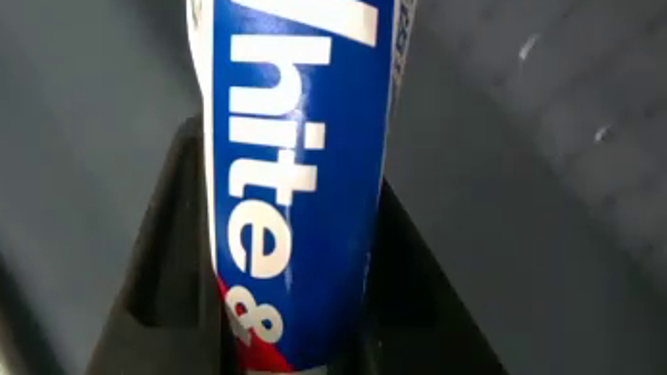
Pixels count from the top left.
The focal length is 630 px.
[request] i need the depth for the point at (448,193)
Measure in centimetres. Number only.
[reply] 27.5
[request] Determine the distance from the point at (448,193) to the point at (493,89). Measure in centimetres. Number only.
[reply] 5.7
[request] Depth of the point at (108,95) from the viewer in centimetres? Number only.
[reply] 24.8
[request] How far away does the point at (544,256) sit from the point where this was shot in centimetres? Number only.
[reply] 27.7
